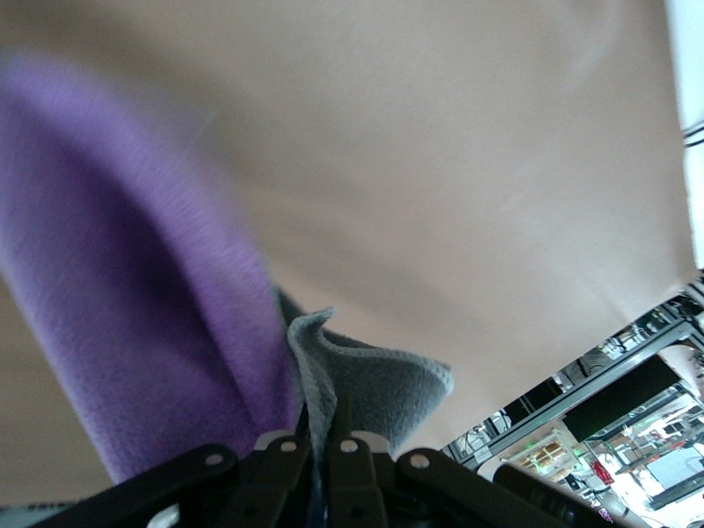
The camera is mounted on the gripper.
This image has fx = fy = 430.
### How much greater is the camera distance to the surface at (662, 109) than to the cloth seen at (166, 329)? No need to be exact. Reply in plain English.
About 407 mm.

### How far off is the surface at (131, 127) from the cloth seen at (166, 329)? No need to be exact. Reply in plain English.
Just about 104 mm.

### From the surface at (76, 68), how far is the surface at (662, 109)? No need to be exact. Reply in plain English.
Roughly 713 mm in a straight line.

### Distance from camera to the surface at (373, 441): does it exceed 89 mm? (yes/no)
Yes

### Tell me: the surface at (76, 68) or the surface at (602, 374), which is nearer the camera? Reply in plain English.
The closer one is the surface at (76, 68).

